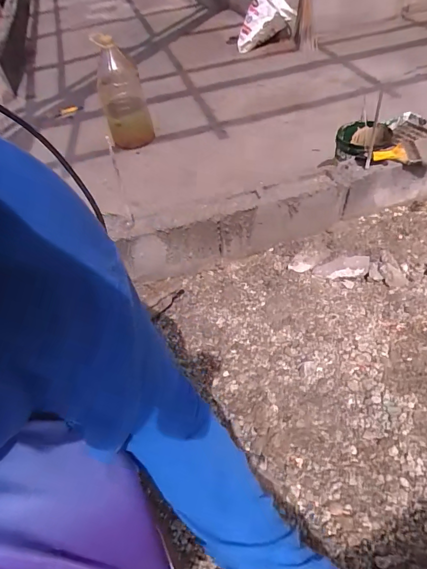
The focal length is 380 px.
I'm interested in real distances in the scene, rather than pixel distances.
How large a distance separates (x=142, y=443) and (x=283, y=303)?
588 millimetres

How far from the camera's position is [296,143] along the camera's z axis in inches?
62.41

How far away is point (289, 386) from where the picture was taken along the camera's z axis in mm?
751

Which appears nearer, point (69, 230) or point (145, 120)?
point (69, 230)

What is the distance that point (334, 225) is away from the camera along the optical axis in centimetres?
117.0

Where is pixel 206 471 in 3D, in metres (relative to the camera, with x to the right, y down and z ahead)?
(-0.007, 0.197, 0.398)

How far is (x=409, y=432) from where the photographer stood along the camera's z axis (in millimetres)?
652

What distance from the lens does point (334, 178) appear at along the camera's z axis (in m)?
1.084

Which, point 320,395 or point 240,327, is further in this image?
point 240,327

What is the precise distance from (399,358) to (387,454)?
198mm

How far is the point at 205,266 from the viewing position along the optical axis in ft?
3.760

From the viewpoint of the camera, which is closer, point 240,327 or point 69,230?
point 69,230

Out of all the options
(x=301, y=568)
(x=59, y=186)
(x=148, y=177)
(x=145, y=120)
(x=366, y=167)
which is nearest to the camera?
(x=59, y=186)

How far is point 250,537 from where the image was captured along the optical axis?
0.400m

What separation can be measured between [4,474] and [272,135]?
1605 mm

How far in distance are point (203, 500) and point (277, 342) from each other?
18.94 inches

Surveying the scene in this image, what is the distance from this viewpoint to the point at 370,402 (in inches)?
27.84

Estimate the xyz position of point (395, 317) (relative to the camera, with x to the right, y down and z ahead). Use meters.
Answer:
(0.399, 0.073, 0.824)

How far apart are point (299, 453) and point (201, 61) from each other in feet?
8.146

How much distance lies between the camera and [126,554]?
0.976 ft

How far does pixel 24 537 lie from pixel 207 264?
2.954ft

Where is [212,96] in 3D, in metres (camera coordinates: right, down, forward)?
(-0.006, -0.949, 1.906)

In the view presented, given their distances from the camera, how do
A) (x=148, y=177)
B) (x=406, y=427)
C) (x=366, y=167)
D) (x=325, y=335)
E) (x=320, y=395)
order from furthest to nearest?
(x=148, y=177)
(x=366, y=167)
(x=325, y=335)
(x=320, y=395)
(x=406, y=427)
